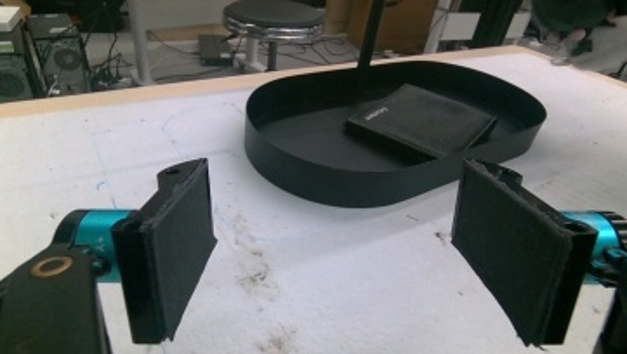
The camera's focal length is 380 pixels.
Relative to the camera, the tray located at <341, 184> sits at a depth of 24.4 centimeters.
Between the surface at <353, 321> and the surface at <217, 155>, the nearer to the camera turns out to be the surface at <353, 321>.
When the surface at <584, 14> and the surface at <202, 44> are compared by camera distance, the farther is the surface at <202, 44>.
